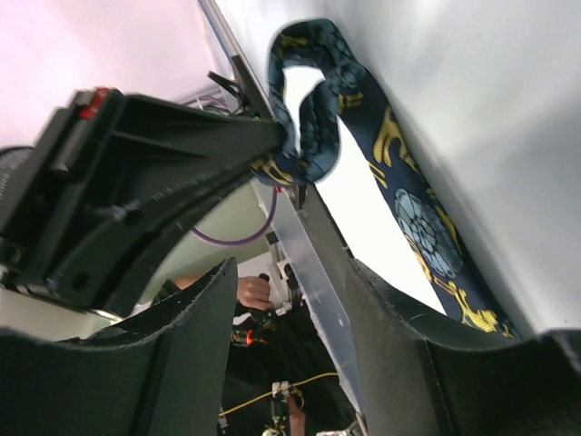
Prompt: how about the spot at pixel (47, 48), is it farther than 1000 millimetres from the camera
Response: no

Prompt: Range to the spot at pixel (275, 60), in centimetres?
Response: Approximately 16.6 centimetres.

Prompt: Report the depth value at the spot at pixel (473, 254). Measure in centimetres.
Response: Looks like 14.4 centimetres.

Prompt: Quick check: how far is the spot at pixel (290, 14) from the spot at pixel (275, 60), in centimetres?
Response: 8.9 centimetres or so.

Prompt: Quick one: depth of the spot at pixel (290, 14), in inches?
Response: 9.1 inches or so.

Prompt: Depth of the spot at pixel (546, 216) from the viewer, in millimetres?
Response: I'd estimate 102 millimetres.

